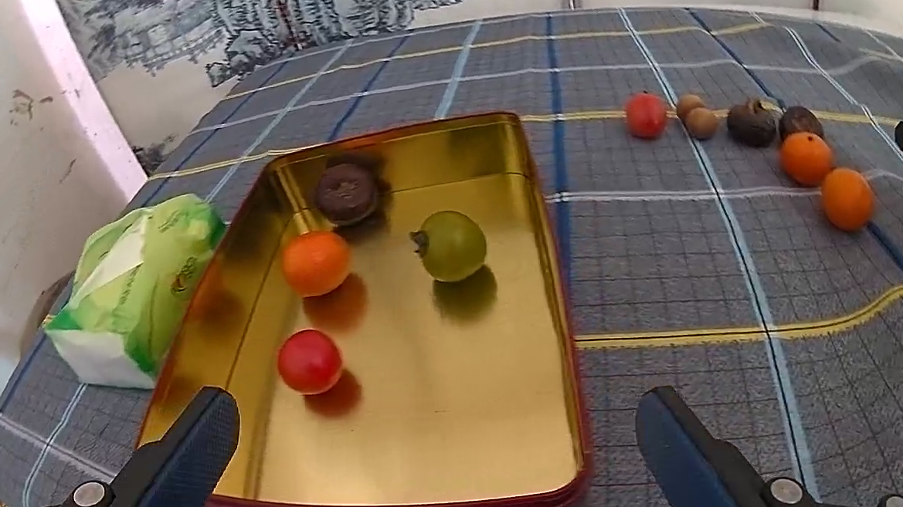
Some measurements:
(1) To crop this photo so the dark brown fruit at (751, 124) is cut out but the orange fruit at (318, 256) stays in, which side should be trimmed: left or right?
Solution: Right
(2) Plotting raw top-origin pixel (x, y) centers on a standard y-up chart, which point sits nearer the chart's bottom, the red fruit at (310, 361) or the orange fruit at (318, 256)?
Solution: The orange fruit
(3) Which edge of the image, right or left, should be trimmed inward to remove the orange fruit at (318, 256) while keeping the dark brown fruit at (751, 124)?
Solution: Left
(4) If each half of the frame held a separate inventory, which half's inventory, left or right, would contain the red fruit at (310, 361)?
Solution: Left
